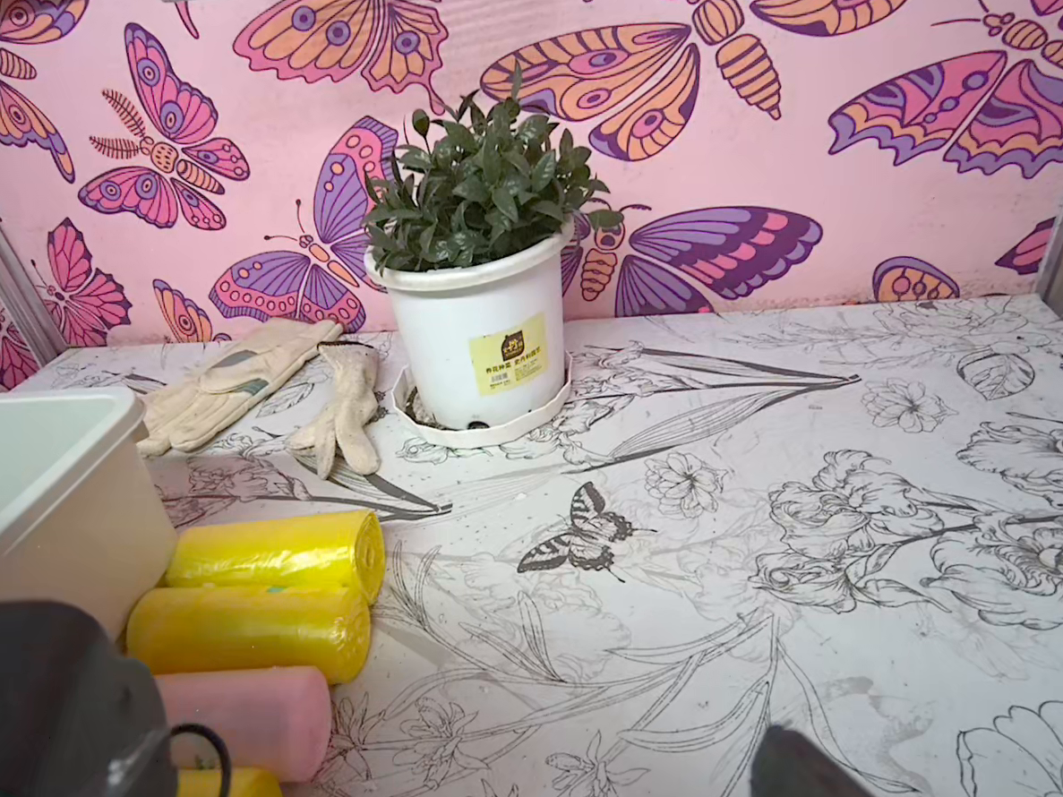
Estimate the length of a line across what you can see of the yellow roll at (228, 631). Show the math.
Physical span ≈ 13.9 cm
Opposite edges: (127, 628), (369, 637)
Span in pixels = √((369 - 127)² + (637 - 628)²) = 242 px
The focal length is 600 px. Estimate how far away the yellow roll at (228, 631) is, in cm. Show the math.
Depth = focal length × physical span / span in pixels = 600 × 13.9 / 242 = 34.5 cm
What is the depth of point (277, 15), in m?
0.592
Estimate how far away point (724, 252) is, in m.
0.607
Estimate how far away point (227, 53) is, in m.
0.622
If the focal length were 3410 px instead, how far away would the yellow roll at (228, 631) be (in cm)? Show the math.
Depth = focal length × physical span / span in pixels = 3410 × 13.9 / 242 = 195.9 cm
